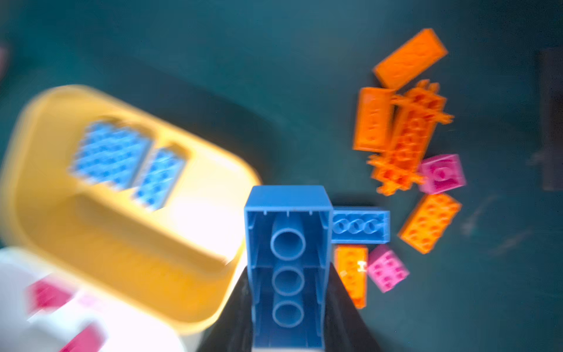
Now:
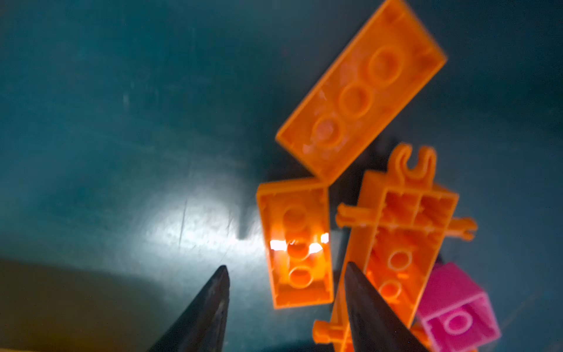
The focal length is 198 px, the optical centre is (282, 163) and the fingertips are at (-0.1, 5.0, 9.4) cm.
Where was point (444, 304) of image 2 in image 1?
[434, 159]
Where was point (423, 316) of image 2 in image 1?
[423, 163]
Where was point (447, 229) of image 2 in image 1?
[437, 114]
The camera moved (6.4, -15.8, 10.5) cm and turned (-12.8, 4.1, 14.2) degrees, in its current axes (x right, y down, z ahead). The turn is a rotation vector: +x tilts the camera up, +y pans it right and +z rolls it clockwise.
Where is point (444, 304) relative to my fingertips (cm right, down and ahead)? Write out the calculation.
In image 1: (434, 159)
Lens distortion: small
With the camera's turn undone = (434, 159) rotated by (12.8, -4.1, -14.2) degrees = (409, 80)
Disparity in y = 80 - 304 = -224 px
Pixels from centre = 80 - 163 = -83 px
Depth = (focal length × move down - pixels from centre × move ahead) / disparity = (198 × (-15.8) - (-83) × 10.5) / (-224) = (-3128.4 - (-871.5)) / (-224) = -2256.9 / (-224) = 10.1 cm
Right of the camera ≈ 8.3 cm
Down from the camera ≈ 6.8 cm
Offset = (right, down, depth) - fingertips = (8.3, 6.8, 10.1) - (-0.1, 5.0, 9.4) = (8.4, 1.8, 0.7) cm
Between the fingers? no
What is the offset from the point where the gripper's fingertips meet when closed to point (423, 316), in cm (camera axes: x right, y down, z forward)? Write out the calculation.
In image 1: (423, 163)
Lens distortion: small
With the camera's turn undone = (423, 163) rotated by (12.8, -4.1, -14.2) degrees = (399, 86)
Disparity in y = 86 - 316 = -230 px
Pixels from centre = 86 - 163 = -77 px
Depth = (focal length × move down - pixels from centre × move ahead) / disparity = (198 × (-15.8) - (-77) × 10.5) / (-230) = (-3128.4 - (-808.5)) / (-230) = -2319.9 / (-230) = 10.1 cm
Right of the camera ≈ 7.2 cm
Down from the camera ≈ 7.4 cm
Offset = (right, down, depth) - fingertips = (7.2, 7.4, 10.1) - (-0.1, 5.0, 9.4) = (7.3, 2.4, 0.7) cm
Between the fingers? no
